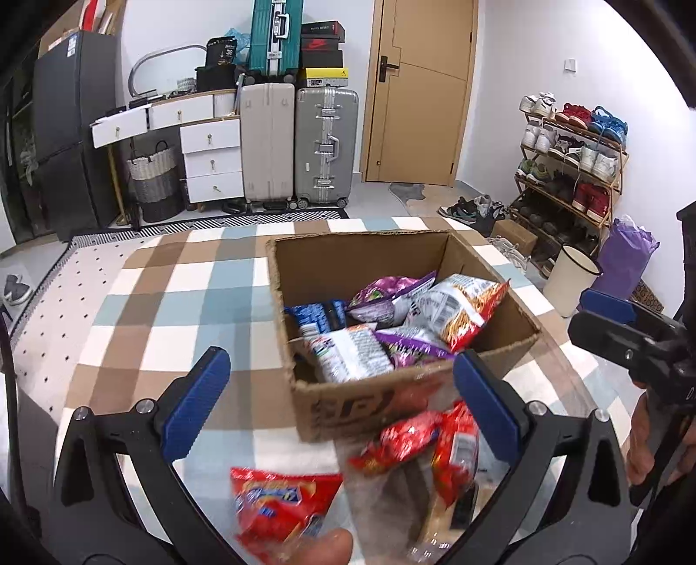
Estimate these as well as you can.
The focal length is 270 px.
proximity winner the spot at pixel [311, 88] vs the door at [418, 96] - the spot at pixel [311, 88]
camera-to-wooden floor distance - wooden floor not found
farther object (the spot at pixel [233, 161] | the cream bin) - the spot at pixel [233, 161]
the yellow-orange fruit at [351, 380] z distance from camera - not in the image
the spot at pixel [195, 201] depth estimate - 1.4 meters
proximity winner the spot at pixel [213, 286] vs the open cardboard box at [348, 404] - the open cardboard box at [348, 404]
